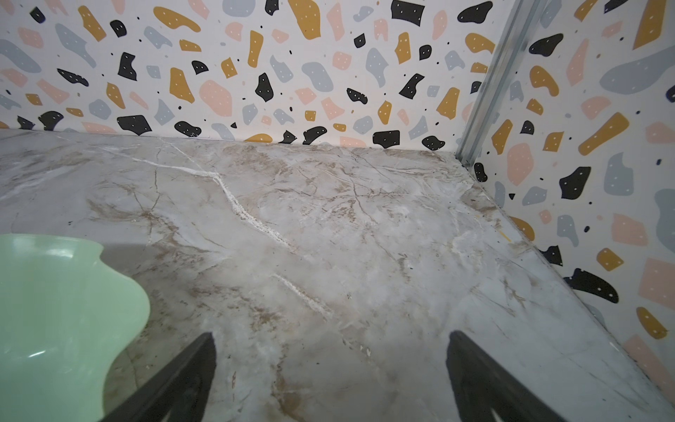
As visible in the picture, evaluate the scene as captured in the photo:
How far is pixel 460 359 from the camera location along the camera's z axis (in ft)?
0.277

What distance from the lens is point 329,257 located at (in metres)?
0.251

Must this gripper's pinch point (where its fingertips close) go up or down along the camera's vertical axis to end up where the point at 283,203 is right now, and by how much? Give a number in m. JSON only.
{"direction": "up", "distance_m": 0.057}

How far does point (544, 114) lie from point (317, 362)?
1.421 ft

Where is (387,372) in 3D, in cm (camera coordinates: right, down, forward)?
(4.0, 11.3, 17.4)

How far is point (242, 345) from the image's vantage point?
0.181 meters

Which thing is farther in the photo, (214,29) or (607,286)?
(214,29)

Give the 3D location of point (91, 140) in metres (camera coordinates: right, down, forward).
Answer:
(-0.415, -0.109, 0.405)

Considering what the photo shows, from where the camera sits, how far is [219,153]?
0.400 m

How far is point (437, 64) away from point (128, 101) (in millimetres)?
565

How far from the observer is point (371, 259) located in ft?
0.829

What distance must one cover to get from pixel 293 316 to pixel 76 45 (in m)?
0.545

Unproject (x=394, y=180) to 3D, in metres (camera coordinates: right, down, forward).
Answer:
(0.097, -0.041, 0.372)

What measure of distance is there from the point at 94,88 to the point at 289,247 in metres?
0.479

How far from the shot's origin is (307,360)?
17.6cm

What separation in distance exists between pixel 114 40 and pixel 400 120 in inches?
20.01

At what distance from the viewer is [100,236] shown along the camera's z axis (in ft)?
0.823

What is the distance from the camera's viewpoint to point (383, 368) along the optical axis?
175 mm

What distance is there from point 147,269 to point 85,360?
0.081 meters

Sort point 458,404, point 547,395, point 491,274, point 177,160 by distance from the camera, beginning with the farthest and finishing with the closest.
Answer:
point 177,160 > point 491,274 > point 547,395 > point 458,404

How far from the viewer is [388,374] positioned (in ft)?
0.568

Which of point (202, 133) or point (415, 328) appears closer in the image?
point (415, 328)

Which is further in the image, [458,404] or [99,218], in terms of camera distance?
[99,218]

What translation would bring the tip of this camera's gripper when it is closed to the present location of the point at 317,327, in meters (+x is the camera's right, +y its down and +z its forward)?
(-0.012, 0.042, 0.101)

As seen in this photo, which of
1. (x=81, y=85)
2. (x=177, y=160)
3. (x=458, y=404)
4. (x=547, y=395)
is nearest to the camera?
(x=458, y=404)

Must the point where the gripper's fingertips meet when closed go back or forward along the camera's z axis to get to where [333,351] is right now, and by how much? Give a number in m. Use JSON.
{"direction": "forward", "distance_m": 0.088}

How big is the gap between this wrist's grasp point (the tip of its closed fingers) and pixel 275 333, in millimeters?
113
